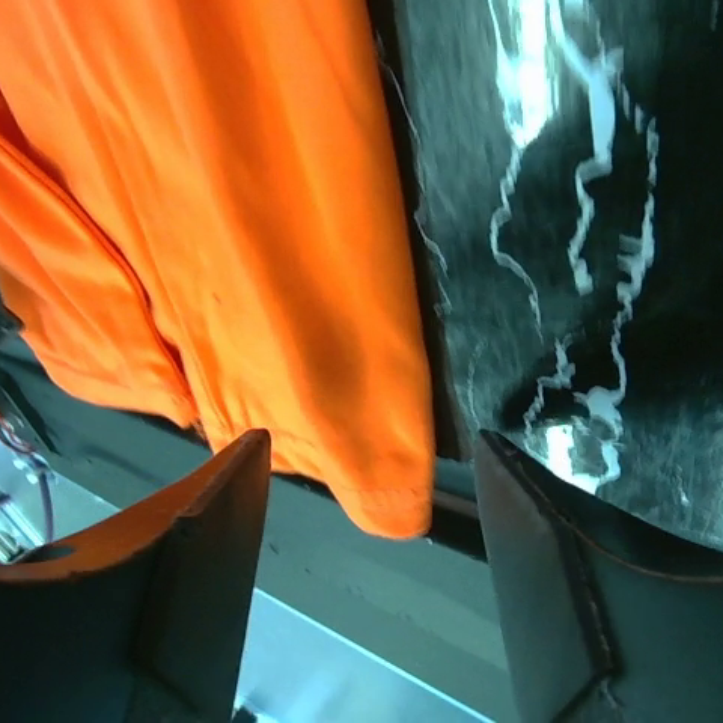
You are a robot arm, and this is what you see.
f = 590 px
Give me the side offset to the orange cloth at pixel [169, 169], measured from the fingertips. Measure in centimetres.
5.1 centimeters to the left
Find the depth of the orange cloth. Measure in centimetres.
15.0 centimeters
